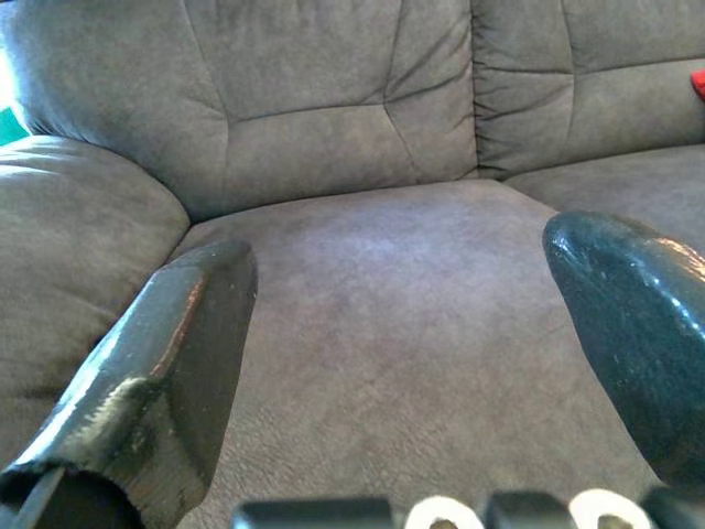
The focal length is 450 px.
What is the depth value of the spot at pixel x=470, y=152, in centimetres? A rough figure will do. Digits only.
67

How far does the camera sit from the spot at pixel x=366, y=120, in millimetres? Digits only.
628

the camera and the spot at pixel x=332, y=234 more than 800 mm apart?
no

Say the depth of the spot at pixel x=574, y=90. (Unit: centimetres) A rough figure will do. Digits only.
65

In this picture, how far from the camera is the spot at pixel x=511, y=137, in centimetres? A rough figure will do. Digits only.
67

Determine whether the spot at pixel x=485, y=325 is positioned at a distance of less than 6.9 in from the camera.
no

